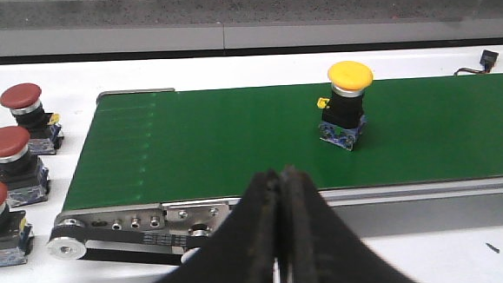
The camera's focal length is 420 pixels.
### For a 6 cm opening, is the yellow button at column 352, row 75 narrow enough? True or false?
true

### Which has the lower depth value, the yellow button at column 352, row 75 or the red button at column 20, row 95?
yellow button

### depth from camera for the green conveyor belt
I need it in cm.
38.9

